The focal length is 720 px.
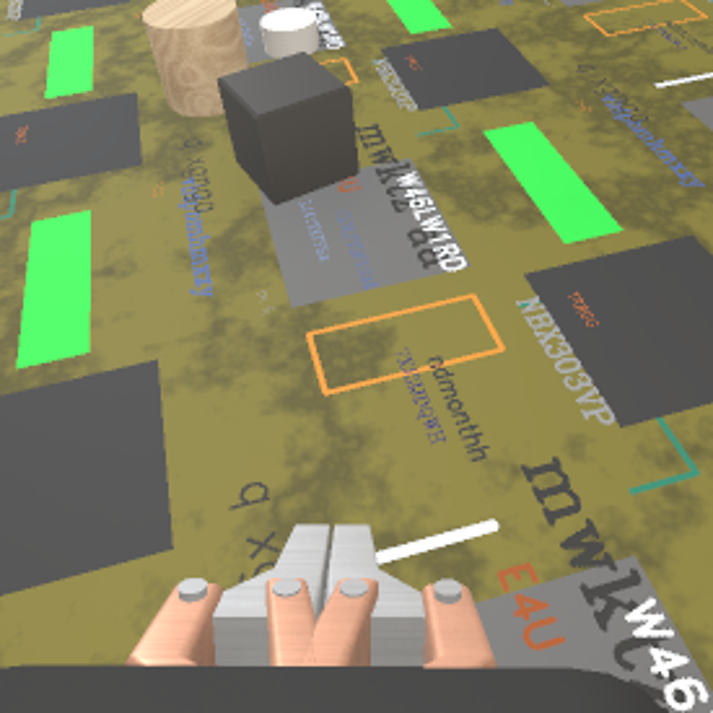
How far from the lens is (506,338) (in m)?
0.246

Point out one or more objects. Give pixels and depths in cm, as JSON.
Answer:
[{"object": "cylinder", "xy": [195, 47], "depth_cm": 34.5}, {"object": "block", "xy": [291, 125], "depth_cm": 29.0}, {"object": "cap", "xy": [289, 32], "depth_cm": 39.6}]

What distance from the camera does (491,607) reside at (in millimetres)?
183

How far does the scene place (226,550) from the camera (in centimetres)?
20.1

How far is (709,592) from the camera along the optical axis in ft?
0.590

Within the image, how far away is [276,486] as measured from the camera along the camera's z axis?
214 mm

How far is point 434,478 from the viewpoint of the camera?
211 mm

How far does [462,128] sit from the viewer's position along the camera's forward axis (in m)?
0.343

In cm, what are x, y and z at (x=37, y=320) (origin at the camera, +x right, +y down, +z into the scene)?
(-11.8, -1.3, 27.4)

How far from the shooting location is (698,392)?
22.3 cm
